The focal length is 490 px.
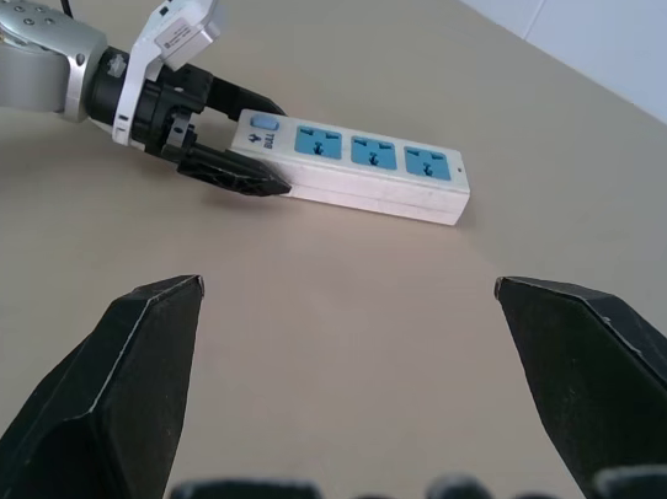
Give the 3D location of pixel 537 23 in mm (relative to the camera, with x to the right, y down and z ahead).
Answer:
(288, -320, 692)

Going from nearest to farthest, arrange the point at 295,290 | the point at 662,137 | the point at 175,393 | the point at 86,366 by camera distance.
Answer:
the point at 86,366 < the point at 175,393 < the point at 295,290 < the point at 662,137

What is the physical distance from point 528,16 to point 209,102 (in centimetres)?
54.8

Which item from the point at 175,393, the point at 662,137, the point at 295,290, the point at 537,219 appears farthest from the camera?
the point at 662,137

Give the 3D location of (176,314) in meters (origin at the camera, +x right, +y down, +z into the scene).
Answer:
(-0.028, 0.012, 0.087)

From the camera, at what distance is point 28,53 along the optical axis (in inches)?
10.68

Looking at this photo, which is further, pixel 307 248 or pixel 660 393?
pixel 307 248

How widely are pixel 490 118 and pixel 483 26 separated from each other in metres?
0.232

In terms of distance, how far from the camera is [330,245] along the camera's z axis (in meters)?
0.348

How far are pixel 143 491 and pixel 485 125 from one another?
49.9 cm

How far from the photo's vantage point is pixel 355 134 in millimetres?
379

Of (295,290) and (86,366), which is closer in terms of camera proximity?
(86,366)

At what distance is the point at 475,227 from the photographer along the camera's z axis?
39.8 centimetres

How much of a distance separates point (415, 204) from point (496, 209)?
0.088 meters

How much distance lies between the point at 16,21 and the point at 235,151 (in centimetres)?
14.8

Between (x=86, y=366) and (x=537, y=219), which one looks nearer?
(x=86, y=366)

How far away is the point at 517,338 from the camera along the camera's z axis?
0.098m

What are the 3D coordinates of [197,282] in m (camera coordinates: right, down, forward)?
(-0.029, 0.007, 0.101)

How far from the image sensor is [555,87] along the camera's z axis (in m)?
0.587

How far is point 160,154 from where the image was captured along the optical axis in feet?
1.052

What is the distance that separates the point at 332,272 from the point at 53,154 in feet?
0.715

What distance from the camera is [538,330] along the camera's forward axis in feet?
0.295

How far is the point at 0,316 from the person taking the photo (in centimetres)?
25.6
